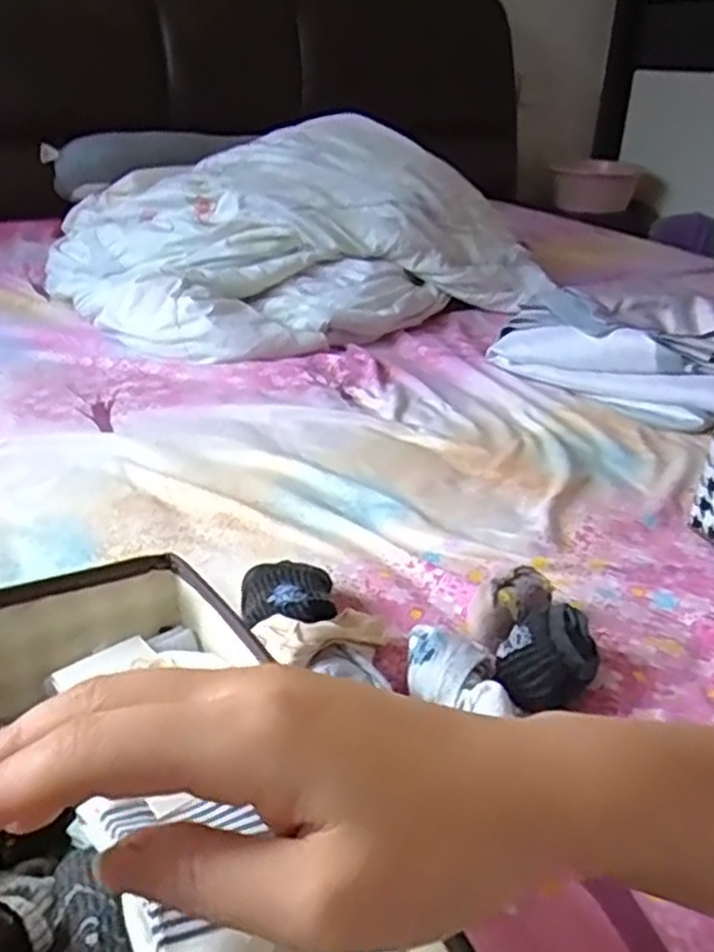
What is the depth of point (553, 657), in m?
0.49
